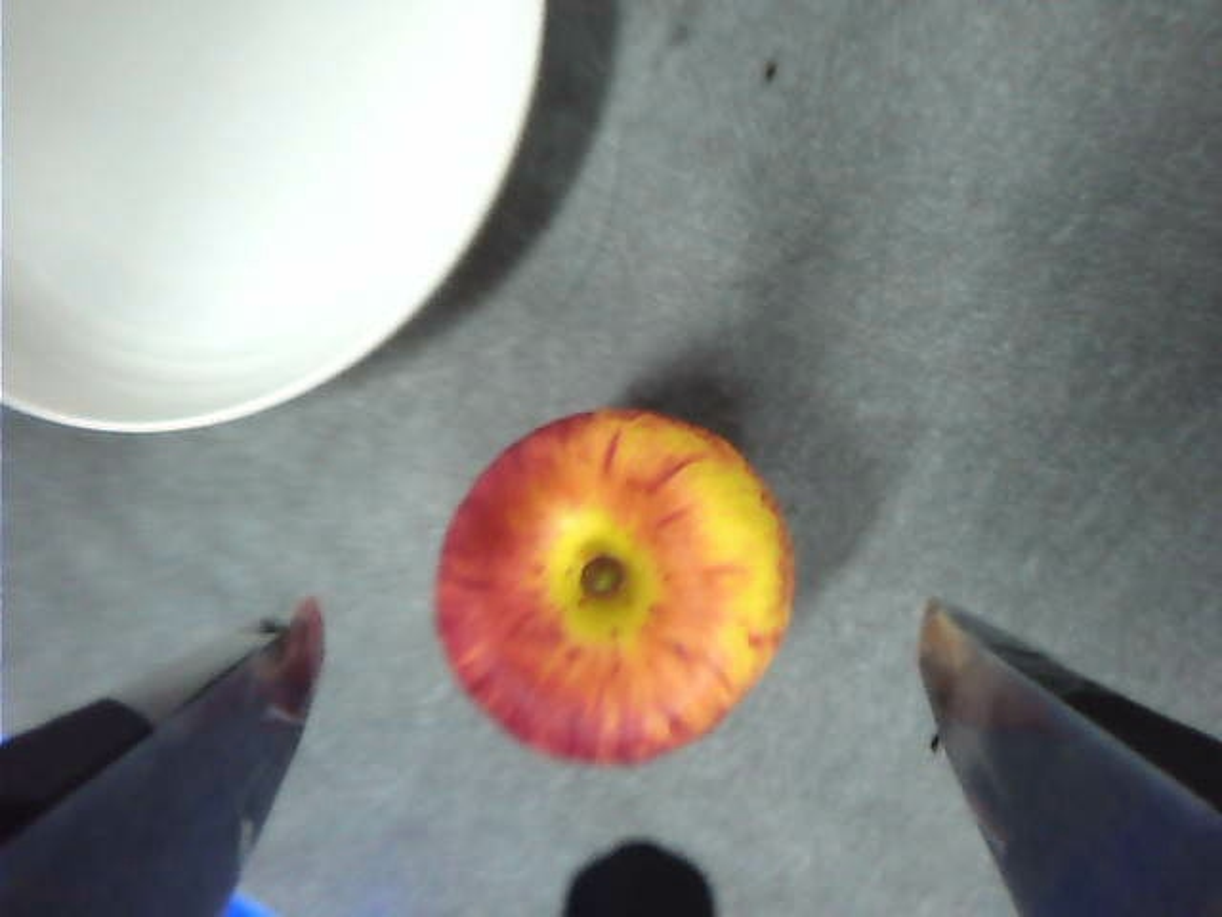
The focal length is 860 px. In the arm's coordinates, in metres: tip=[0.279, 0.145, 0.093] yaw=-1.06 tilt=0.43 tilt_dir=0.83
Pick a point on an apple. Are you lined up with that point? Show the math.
Apple: at (611, 583)
Where the gripper would land: (640, 605)
Error right in the image ≈ -0.005 m
Error up in the image ≈ 0.003 m
Image right, in the arm's axes = (cos(yaw), sin(yaw)) = (cos(-1.06), sin(-1.06)) = (0.489, -0.872)
Image up, in the arm's axes = (-sin(yaw), cos(yaw)) = (0.872, 0.489)
Move = error right * image right + error up * image up = -0.005 * (0.489, -0.872) + 0.003 * (0.872, 0.489) = (0.000, 0.006) m
New position = tip + move = (0.279, 0.145) + (0.000, 0.006) = (0.279, 0.151) m
Distance to move = sqrt(0.000^2 + 0.006^2) = 0.006 m
Lined up (within 0.02 m)? 0.006 < 0.02, so yes
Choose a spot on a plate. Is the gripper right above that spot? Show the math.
Plate: at (247, 193)
Where the gripper would land: (640, 605)
Error right in the image ≈ -0.114 m
Error up in the image ≈ 0.098 m
Image right, in the arm's axes = (cos(yaw), sin(yaw)) = (cos(-1.06), sin(-1.06)) = (0.489, -0.872)
Image up, in the arm's axes = (-sin(yaw), cos(yaw)) = (0.872, 0.489)
Move = error right * image right + error up * image up = -0.114 * (0.489, -0.872) + 0.098 * (0.872, 0.489) = (0.030, 0.147) m
New position = tip + move = (0.279, 0.145) + (0.030, 0.147) = (0.309, 0.292) m
Distance to move = sqrt(0.030^2 + 0.147^2) = 0.150 m
Lined up (within 0.02 m)? 0.150 >= 0.02, so no
